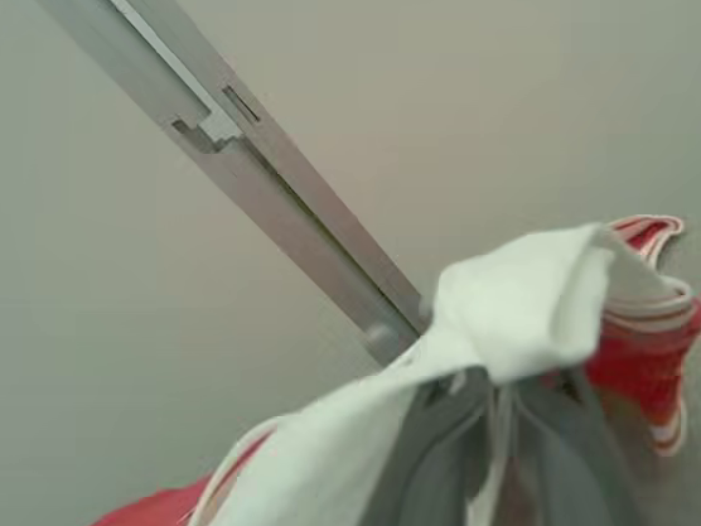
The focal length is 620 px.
What distance is there between point (6, 91) and point (419, 228)? [mm] Tell me briefly.
=> About 338 millimetres apart.
Give me the range from the camera to point (676, 143). [mm] Answer in a sentence.
=> Its depth is about 477 millimetres.
i need the depth for point (419, 228)
[mm] Answer in a sentence.
=> The depth is 551 millimetres.
I need to know: is point (638, 8) nearer the camera than point (285, 139) is? (Y/N)
=> Y.
What depth would a depth sensor at the camera report for point (140, 403)? [mm] Tell me briefly.
=> Somewhere near 687 millimetres.
Is point (448, 63) less than 1000 millimetres out from the lens? (Y/N)
=> Y.
Give the depth of point (6, 91) relative to the camera. [mm] Answer in a sentence.
=> It's roughly 536 millimetres from the lens.
